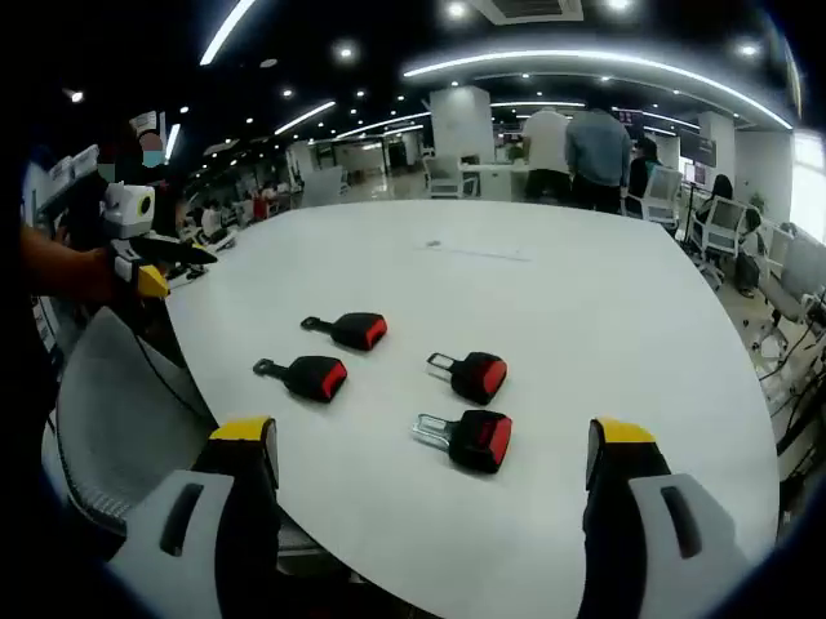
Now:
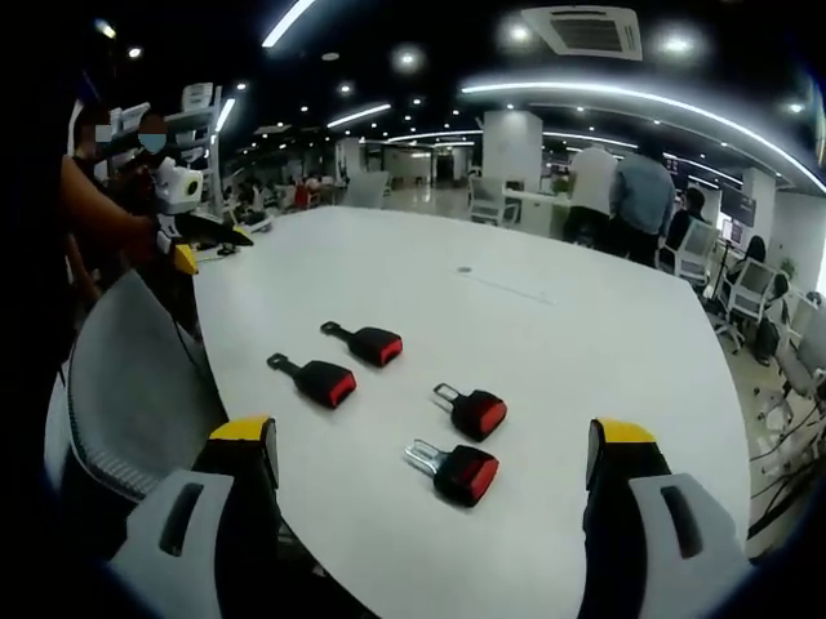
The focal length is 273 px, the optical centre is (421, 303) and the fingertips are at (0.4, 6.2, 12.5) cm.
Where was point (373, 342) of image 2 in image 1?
[356, 327]
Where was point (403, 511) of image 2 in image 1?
[422, 491]
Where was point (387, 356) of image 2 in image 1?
[373, 338]
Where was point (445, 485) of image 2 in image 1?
[461, 454]
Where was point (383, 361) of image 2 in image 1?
[370, 344]
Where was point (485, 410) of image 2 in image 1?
[485, 371]
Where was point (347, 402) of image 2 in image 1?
[341, 392]
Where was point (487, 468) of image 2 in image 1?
[501, 429]
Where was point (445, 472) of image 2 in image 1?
[459, 441]
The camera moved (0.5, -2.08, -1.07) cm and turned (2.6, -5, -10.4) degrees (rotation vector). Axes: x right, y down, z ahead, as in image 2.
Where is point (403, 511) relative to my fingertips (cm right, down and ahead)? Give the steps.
Same point in image 1: (422, 491)
Lens distortion: too large to triangulate
Depth by eye: about 18.6 cm
Right of the camera: about -1.6 cm
Down from the camera: about 18.2 cm
Offset = (right, down, depth) - fingertips = (-1.6, 18.2, 18.6) - (0.4, 6.2, 12.5) = (-2.0, 12.0, 6.1) cm
Is that point where the fingertips would close? no
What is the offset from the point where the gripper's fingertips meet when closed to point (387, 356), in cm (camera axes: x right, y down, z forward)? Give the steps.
Same point in image 1: (373, 338)
Lens distortion: too large to triangulate
Depth by eye: about 37.2 cm
Right of the camera: about -4.7 cm
Down from the camera: about 7.4 cm
Offset = (right, down, depth) - fingertips = (-4.7, 7.4, 37.2) - (0.4, 6.2, 12.5) = (-5.1, 1.2, 24.7) cm
Is that point where the fingertips would close? no
